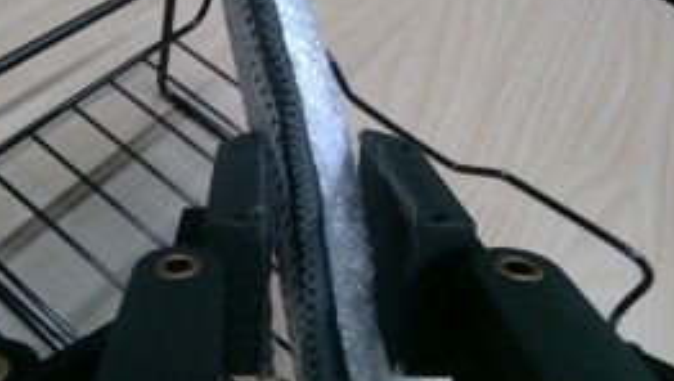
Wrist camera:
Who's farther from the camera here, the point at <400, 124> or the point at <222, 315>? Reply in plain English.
Checking the point at <400, 124> against the point at <222, 315>, the farther from the camera turns out to be the point at <400, 124>.
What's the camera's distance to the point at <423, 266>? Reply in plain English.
The z-distance from the camera to the point at <423, 266> is 8.1 cm.
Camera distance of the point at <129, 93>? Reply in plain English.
The distance between the lens and the point at <129, 93> is 23.0 cm.
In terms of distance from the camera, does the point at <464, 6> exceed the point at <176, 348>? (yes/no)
yes
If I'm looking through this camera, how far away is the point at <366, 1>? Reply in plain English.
The photo places the point at <366, 1> at a depth of 32.3 cm.
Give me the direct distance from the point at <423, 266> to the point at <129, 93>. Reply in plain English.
A string stretched from the point at <423, 266> to the point at <129, 93> would measure 18.8 cm.
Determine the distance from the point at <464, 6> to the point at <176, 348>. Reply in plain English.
The direct distance between the point at <464, 6> and the point at <176, 348> works out to 33.5 cm.
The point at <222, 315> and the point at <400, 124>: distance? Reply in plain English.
Measured in 3D, the distance from the point at <222, 315> to the point at <400, 124> is 22.2 cm.
